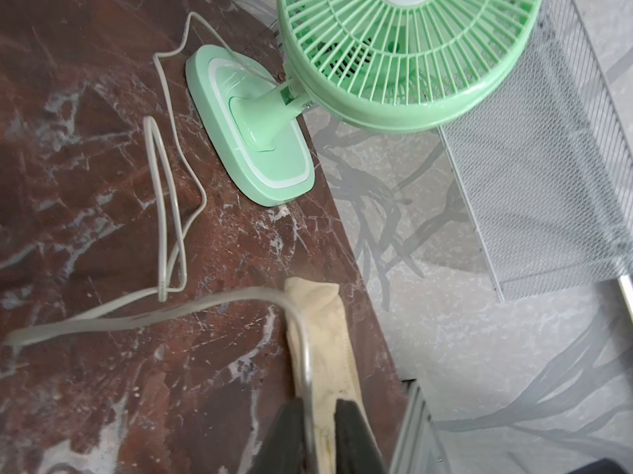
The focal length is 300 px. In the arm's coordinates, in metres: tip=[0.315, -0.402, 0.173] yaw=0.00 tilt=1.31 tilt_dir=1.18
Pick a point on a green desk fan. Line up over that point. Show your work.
Green desk fan: at (398, 52)
Where the gripper would land: (85, 447)
Offset right in the image ≈ 0.037 m
Offset up in the image ≈ 0.245 m
Image right, in the arm's axes = (cos(yaw), sin(yaw)) = (cos(0.00), sin(0.00)) = (1.000, 0.000)
Image up, in the arm's axes = (-sin(yaw), cos(yaw)) = (0.000, 1.000)
Move = offset right × image right + offset up × image up = 0.037 × (1.000, 0.000) + 0.245 × (0.000, 1.000) = (0.037, 0.245) m
Goal = tip + move = (0.315, -0.402) + (0.037, 0.245) = (0.352, -0.157) m
Distance to move = √(0.037² + 0.245²) = 0.248 m
Lined up before the move (within 0.02 m)? 0.248 ≥ 0.02, so no
